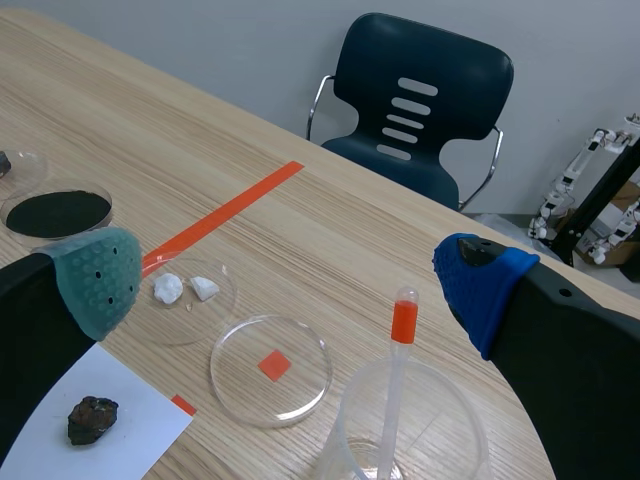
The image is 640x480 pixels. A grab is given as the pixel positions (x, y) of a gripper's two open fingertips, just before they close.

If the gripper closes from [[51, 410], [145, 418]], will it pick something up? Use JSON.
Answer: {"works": true}

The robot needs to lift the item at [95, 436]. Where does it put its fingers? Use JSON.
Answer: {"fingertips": [[48, 448], [137, 401]]}

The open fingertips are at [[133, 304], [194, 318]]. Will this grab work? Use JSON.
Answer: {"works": false, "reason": "slips"}

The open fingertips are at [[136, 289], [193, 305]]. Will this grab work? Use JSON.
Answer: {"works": true}

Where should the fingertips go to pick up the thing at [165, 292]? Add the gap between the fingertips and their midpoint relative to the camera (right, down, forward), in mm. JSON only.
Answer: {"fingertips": [[145, 272], [193, 315]], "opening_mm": 62, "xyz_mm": [-132, 46, 326]}

